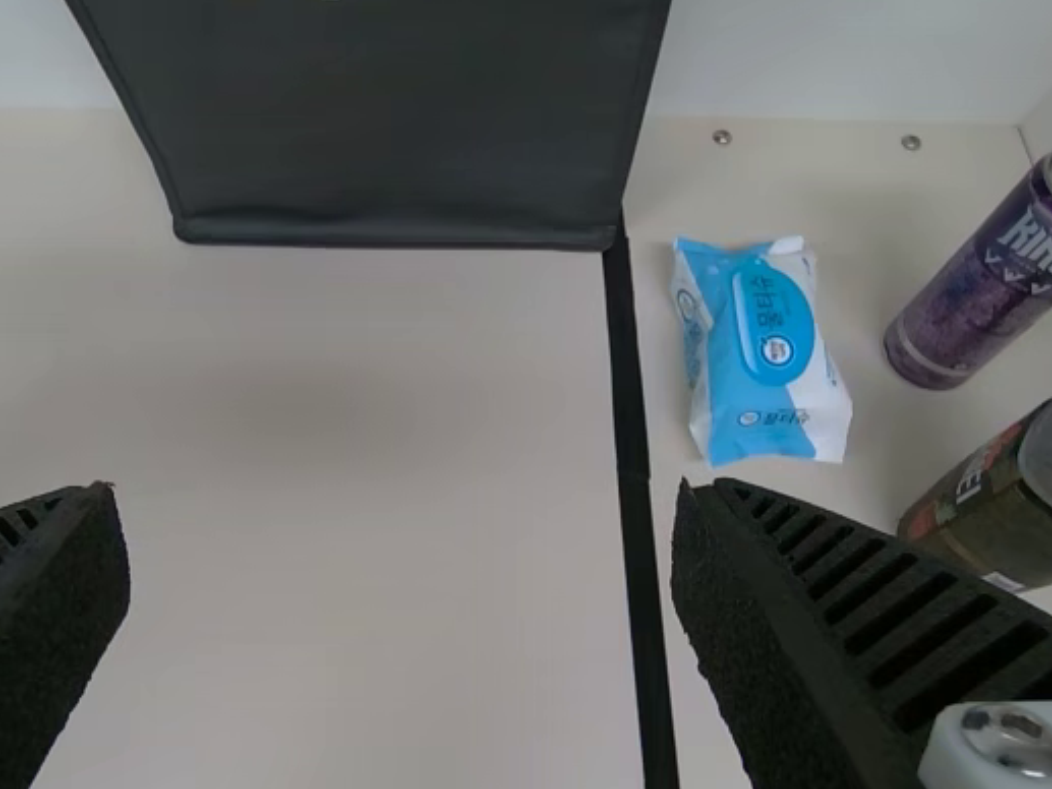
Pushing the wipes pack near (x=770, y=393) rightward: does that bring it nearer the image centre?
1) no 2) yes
1) no

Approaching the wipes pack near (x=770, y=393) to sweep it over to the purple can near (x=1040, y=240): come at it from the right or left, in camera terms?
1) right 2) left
2) left

